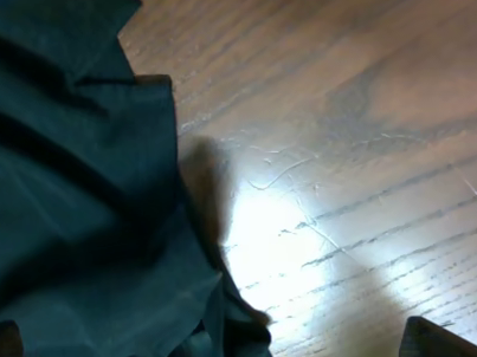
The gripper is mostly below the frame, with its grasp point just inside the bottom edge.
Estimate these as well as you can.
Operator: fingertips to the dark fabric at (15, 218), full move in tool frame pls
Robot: Left by 10.9 centimeters, down by 2.2 centimeters, forward by 12.1 centimeters.
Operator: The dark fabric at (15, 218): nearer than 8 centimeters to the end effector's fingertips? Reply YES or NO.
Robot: NO.
